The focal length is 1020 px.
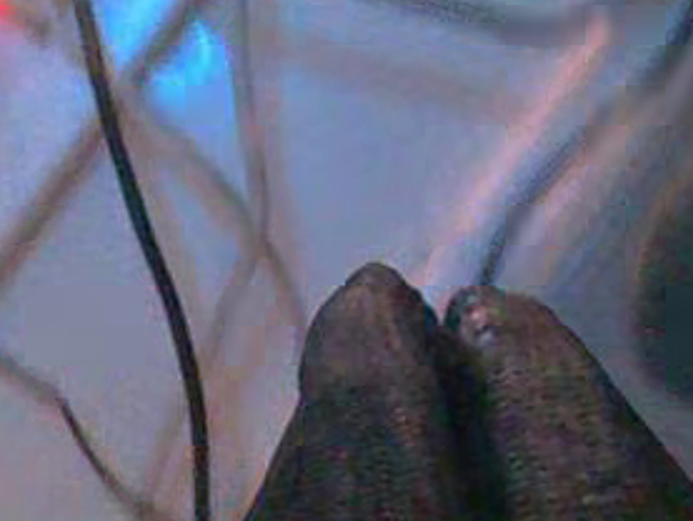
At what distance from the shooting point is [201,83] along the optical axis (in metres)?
0.458

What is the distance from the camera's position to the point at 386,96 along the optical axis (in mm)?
473

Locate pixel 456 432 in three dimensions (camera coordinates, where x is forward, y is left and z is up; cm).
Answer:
(7.5, -0.8, -1.3)

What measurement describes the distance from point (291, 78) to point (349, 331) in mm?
393

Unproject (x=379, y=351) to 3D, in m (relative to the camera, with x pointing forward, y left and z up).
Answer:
(0.077, -0.002, -0.007)

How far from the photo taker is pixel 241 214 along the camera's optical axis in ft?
1.531

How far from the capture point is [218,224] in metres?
0.465

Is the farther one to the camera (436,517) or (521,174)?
(521,174)

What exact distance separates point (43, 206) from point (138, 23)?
9.2 cm

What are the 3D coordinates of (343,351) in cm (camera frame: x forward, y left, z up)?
(7.9, 0.0, -0.7)

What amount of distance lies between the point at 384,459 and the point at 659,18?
17.65 inches

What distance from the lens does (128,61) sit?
17.65 inches

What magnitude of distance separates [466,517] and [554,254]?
40.1cm

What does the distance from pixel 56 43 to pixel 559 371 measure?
404 mm

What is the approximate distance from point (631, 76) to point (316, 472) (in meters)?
0.440

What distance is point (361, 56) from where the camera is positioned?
18.44 inches

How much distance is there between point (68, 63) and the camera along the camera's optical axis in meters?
0.439

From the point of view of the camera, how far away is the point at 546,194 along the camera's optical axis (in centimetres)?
47.9

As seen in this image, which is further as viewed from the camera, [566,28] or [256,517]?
[566,28]

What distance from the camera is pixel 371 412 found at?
70mm
